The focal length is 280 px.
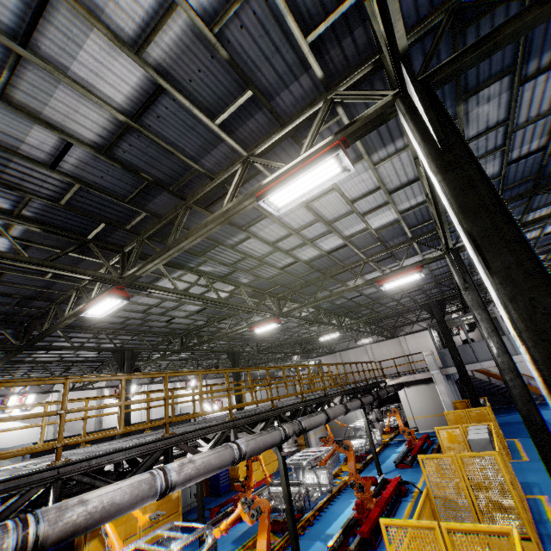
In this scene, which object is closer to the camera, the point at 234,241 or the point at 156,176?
the point at 156,176

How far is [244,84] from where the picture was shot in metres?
4.43

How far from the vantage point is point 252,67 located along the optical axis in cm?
422

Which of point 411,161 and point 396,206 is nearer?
point 411,161

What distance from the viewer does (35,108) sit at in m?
4.21

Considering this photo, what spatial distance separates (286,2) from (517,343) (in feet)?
16.0

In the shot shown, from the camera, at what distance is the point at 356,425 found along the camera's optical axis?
18031 millimetres

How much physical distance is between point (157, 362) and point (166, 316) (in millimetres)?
13937

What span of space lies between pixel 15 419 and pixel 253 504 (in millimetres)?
5236

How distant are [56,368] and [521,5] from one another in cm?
2773

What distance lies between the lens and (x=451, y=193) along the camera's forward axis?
3146 mm

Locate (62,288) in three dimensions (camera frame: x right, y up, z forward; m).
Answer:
(-7.35, -0.46, 9.51)

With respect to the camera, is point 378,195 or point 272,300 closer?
point 378,195

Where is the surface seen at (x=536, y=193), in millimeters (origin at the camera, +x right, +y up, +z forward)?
(8440, 2656, 8898)

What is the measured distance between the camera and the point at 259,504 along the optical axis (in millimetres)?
6414

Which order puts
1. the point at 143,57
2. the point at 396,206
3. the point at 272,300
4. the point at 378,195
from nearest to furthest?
1. the point at 143,57
2. the point at 378,195
3. the point at 396,206
4. the point at 272,300

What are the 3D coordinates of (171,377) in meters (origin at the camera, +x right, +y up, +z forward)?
(-10.79, -10.61, 28.66)

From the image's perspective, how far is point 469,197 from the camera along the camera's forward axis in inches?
119

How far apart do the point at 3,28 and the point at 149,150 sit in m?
2.17

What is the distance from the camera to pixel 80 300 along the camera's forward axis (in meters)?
10.6

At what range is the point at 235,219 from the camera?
7.67 metres

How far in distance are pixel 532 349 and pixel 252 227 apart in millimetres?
6753

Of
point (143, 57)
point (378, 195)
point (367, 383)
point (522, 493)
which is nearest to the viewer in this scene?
point (143, 57)
